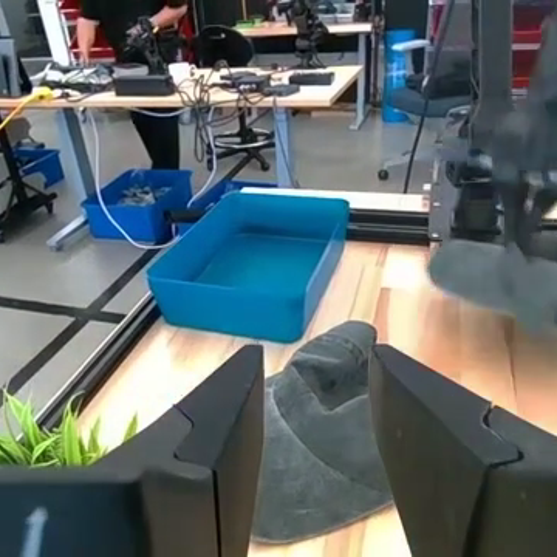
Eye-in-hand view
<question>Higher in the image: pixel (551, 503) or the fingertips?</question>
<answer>the fingertips</answer>
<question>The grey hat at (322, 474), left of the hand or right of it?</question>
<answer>right</answer>
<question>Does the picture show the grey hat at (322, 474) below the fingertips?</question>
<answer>yes</answer>
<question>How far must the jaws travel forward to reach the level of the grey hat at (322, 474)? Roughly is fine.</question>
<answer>8 inches</answer>
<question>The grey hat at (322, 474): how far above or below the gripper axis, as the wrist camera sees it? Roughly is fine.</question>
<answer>8 inches down</answer>
